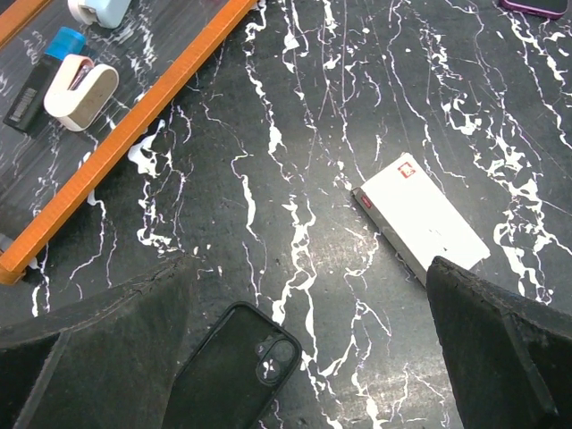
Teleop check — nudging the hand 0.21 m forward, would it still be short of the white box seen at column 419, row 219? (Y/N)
N

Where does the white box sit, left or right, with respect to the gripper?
right

